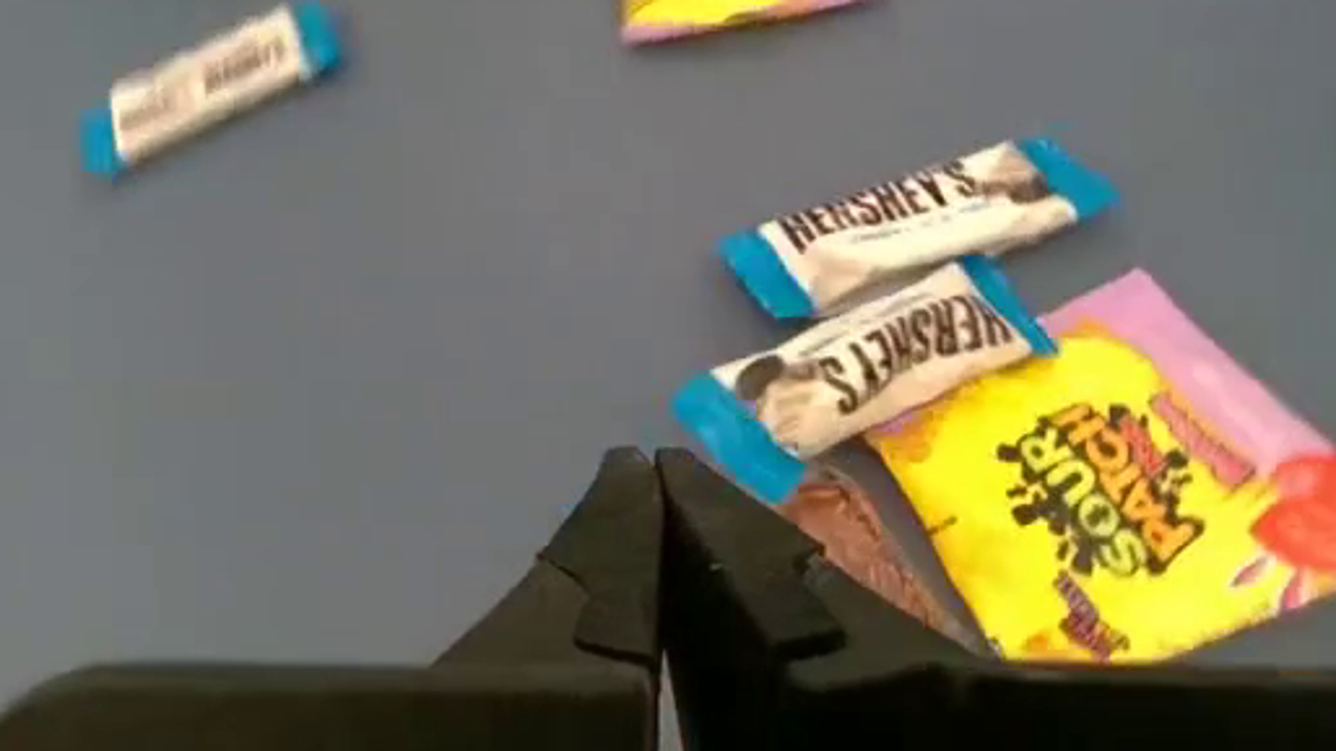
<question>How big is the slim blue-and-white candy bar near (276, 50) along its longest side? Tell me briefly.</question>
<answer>9.6 cm, roughly.</answer>
